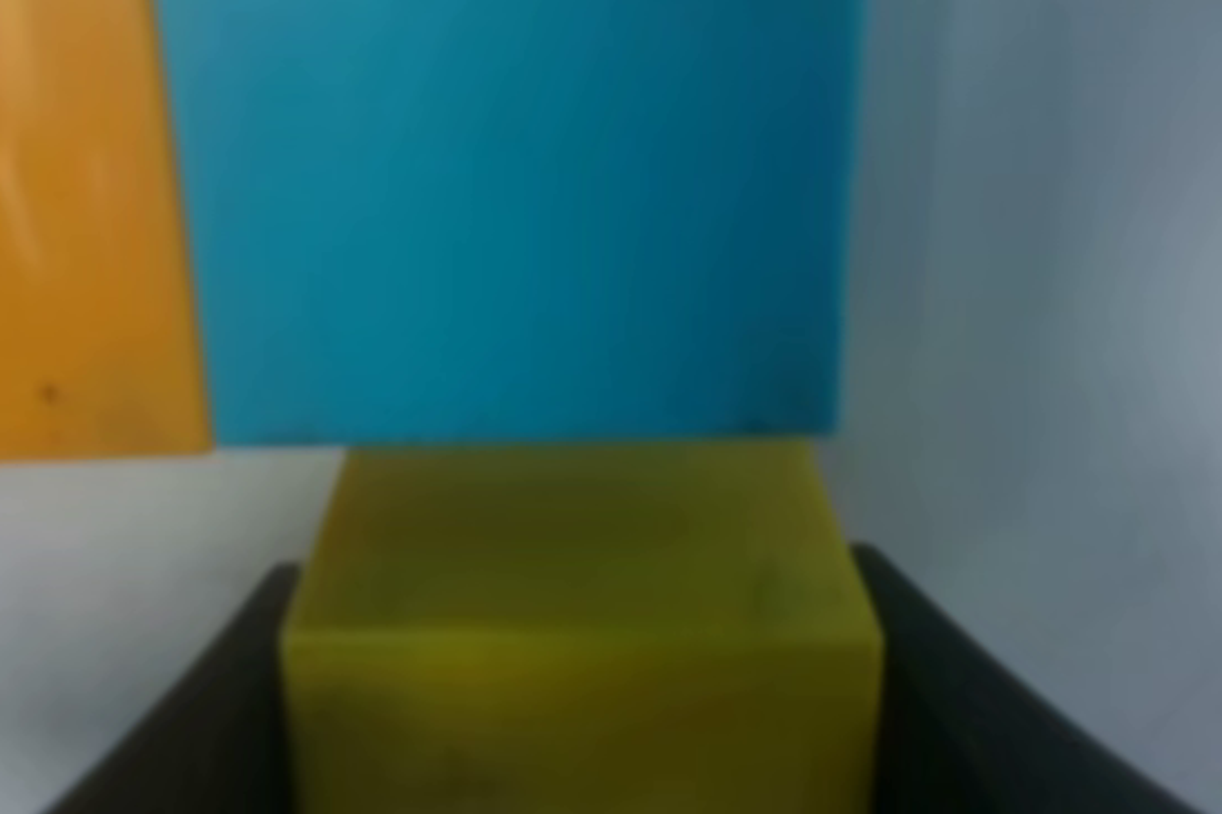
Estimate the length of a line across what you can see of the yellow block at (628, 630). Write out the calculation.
Physical size ≈ 4.3 cm
Edges: (284, 630), (877, 630)
Size in pixels = 877 - 284 = 593 px
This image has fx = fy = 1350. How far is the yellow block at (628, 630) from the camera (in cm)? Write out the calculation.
Distance from the camera = focal length · physical size / size in pixels = 1350 · 4.3 / 593 = 9.8 cm
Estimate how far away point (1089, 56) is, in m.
0.132
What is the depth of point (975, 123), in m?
0.134
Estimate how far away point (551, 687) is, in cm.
9.8
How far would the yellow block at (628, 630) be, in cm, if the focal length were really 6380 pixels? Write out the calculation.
Distance from the camera = focal length · physical size / size in pixels = 6380 · 4.3 / 593 = 46.3 cm
